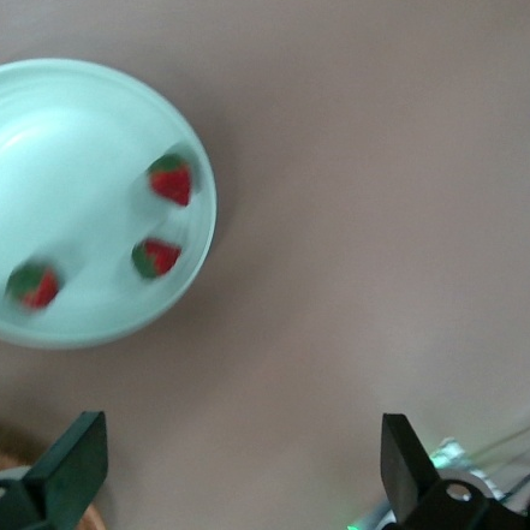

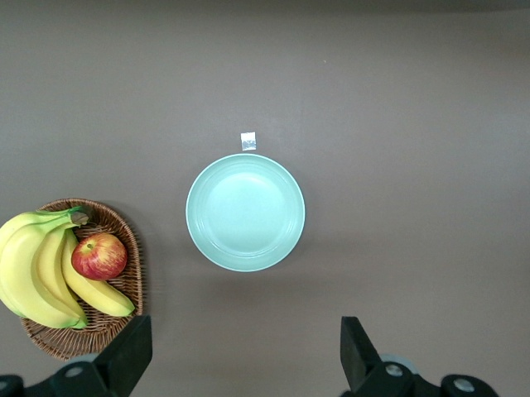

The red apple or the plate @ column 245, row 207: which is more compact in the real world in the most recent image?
the red apple
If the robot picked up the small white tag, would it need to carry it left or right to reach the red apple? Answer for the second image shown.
left
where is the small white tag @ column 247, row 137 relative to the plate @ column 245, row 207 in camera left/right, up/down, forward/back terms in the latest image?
right: 0.1 inches, up: 4.6 inches, back: 0.4 inches
